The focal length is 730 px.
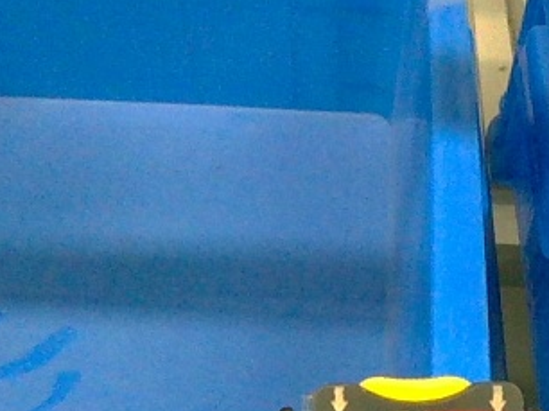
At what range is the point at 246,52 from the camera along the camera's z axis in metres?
0.440

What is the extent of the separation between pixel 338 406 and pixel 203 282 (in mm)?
303

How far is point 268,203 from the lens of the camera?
16.69 inches

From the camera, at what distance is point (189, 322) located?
0.377m

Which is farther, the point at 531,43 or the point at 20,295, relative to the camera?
the point at 20,295

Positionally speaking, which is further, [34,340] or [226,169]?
[226,169]

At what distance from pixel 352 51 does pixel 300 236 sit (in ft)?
0.366

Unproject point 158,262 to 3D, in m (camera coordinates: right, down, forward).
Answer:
(-0.063, 0.032, 0.404)

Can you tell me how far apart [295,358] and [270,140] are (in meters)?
0.149

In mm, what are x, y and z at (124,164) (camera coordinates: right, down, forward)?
(-89, -24, 452)

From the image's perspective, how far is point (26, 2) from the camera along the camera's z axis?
0.437 m

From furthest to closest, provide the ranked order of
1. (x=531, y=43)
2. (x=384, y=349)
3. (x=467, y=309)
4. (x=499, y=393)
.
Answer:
1. (x=384, y=349)
2. (x=531, y=43)
3. (x=467, y=309)
4. (x=499, y=393)

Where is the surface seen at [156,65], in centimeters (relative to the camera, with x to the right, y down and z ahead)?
(-7.0, -8.4, 45.8)

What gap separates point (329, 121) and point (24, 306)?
0.207m

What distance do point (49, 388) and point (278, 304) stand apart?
0.392 ft

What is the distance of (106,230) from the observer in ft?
1.382

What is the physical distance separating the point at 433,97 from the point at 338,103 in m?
0.209

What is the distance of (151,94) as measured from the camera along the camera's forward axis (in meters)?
0.477

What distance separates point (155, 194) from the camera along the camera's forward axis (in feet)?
1.428

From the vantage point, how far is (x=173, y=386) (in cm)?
35.3

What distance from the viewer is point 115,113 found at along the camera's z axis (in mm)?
478

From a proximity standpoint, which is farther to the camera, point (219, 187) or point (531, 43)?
point (219, 187)

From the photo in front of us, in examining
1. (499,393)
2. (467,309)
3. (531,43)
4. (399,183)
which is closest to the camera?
(499,393)
